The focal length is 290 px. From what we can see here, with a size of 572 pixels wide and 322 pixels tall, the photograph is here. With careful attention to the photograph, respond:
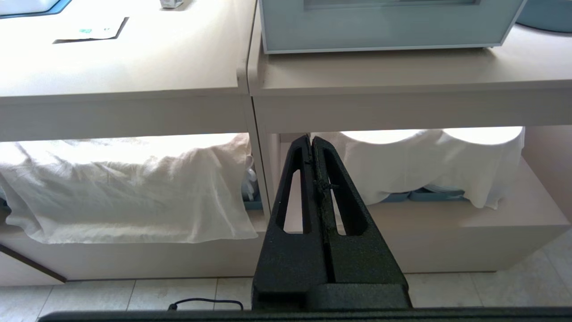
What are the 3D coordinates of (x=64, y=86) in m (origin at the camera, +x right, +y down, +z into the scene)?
(-0.350, -0.119, 0.453)

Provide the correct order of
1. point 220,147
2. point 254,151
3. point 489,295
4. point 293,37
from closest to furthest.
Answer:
1. point 293,37
2. point 254,151
3. point 220,147
4. point 489,295

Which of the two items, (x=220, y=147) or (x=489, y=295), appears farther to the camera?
(x=489, y=295)

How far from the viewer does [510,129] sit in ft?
2.29

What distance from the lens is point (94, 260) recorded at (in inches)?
38.26

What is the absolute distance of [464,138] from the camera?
0.69 metres

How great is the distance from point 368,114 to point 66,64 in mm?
523

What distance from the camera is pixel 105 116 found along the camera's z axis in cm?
47.8

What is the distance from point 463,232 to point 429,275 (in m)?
0.36

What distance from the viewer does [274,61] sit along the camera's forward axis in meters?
0.47

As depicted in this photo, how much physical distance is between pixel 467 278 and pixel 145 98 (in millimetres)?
1255

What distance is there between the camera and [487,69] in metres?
0.45

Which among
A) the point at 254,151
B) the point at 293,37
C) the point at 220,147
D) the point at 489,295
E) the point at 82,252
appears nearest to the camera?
the point at 293,37

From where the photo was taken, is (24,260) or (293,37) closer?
(293,37)

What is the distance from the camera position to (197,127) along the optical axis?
50.5 cm

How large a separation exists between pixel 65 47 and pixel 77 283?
3.334 feet

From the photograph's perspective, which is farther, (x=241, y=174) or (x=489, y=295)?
(x=489, y=295)

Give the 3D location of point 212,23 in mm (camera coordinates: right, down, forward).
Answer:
(-149, -276, 574)

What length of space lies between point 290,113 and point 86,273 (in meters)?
1.09

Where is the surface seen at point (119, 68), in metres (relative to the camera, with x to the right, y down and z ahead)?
(-0.278, -0.155, 0.480)

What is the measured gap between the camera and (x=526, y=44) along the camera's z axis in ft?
1.59

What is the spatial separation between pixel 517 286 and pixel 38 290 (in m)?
1.85

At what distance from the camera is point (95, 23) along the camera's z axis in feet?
1.90
